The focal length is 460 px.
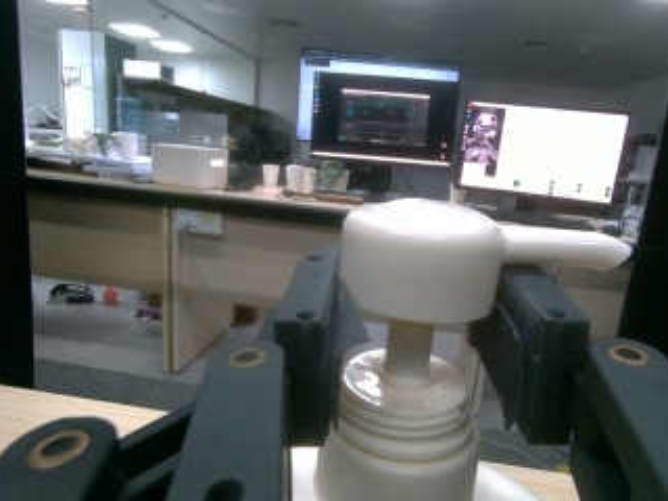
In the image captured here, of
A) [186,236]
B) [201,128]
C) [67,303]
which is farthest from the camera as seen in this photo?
[201,128]

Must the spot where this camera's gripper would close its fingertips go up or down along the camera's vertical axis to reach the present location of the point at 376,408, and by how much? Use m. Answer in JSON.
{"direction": "down", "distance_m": 0.023}

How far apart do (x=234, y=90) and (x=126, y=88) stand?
3.862ft

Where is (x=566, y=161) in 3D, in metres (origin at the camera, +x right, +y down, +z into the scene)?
(0.884, -0.337, 1.652)

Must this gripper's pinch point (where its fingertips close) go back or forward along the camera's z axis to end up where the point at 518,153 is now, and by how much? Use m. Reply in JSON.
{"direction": "forward", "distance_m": 1.584}

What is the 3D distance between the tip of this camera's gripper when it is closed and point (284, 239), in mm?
1615

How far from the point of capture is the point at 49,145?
2069 millimetres

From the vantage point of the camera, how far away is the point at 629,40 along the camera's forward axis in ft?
10.814

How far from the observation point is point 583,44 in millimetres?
3370

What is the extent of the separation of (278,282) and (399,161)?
709mm

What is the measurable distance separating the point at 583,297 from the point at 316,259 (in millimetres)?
1662

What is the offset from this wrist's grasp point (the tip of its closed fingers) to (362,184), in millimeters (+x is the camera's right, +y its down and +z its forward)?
(113, -304, 1940)

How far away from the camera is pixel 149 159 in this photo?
200.7 centimetres

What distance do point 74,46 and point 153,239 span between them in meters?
4.301

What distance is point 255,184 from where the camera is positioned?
80.15 inches

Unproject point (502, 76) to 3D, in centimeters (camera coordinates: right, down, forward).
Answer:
(135.7, -140.8, 355.1)

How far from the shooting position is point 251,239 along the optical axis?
1.742 metres

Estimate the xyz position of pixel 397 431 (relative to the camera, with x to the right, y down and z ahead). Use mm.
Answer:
(12, 33, 83)

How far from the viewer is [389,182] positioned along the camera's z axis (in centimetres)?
203.0

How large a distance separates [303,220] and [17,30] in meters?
0.869

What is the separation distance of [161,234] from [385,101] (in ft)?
3.396

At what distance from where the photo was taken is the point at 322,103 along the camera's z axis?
6.302ft

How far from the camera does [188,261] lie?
1816 millimetres

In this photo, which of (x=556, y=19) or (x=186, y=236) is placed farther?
(x=556, y=19)

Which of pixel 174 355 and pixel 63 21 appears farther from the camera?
pixel 63 21

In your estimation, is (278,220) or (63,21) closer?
(278,220)

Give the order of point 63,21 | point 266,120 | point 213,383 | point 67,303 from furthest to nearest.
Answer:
point 63,21 > point 266,120 > point 67,303 > point 213,383
